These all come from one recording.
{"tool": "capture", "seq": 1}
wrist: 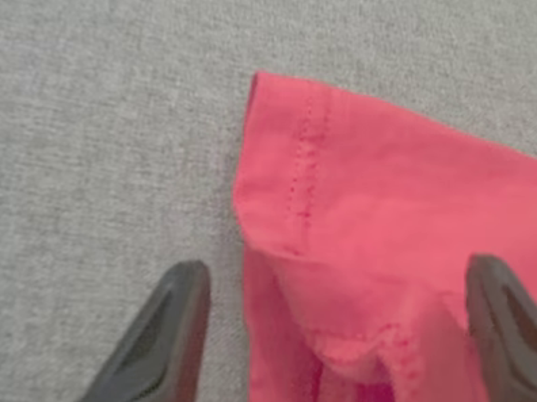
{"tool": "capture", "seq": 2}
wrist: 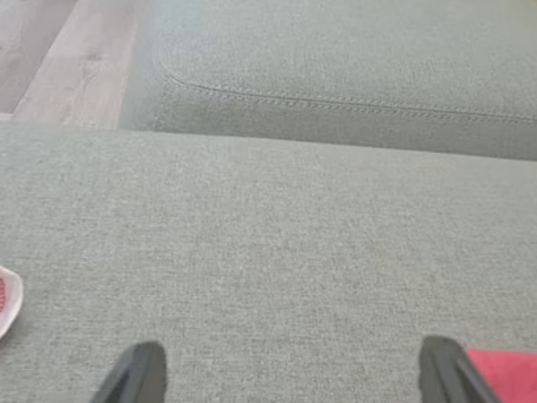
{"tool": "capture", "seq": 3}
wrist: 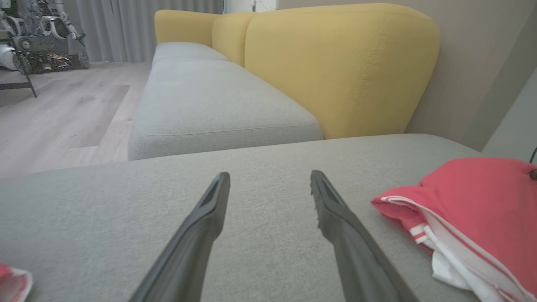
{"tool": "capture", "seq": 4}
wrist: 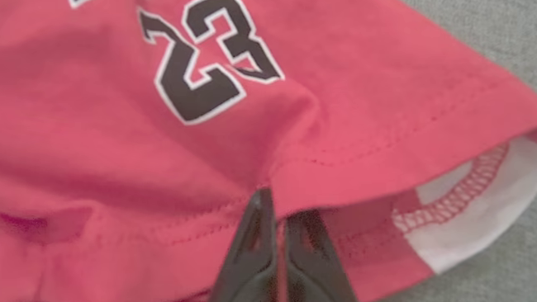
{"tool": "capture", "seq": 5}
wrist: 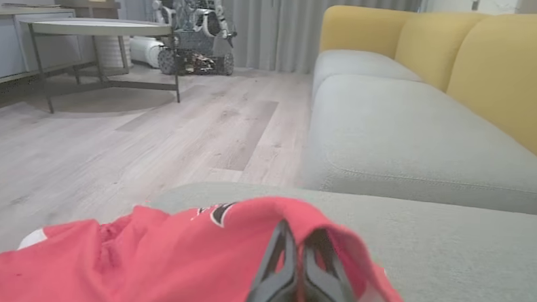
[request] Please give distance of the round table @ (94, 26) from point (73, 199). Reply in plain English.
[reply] Somewhere around 115.1cm.
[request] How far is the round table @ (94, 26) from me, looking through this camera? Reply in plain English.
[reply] Its depth is about 192.1cm.
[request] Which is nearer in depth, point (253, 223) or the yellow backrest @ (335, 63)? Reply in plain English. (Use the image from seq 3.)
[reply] Point (253, 223) is the nearer one.
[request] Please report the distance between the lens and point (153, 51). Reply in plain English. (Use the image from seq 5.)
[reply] About 337.8cm.
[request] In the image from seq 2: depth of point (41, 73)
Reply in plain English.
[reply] Its depth is about 144.3cm.
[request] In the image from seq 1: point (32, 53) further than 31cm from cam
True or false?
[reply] false
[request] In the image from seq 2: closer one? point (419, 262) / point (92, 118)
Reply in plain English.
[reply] Going with point (419, 262).
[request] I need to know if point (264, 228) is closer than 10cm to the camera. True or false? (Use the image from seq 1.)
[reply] false
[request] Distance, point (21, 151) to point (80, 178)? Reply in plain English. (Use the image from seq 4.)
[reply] Around 1.7cm, point to point.
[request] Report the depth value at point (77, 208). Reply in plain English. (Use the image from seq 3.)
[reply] 22.8cm from the camera.
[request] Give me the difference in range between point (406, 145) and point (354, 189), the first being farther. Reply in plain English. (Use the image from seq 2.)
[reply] It's 24.4cm deeper.
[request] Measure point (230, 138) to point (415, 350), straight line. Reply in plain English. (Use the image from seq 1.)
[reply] Estimated: 8.1cm.
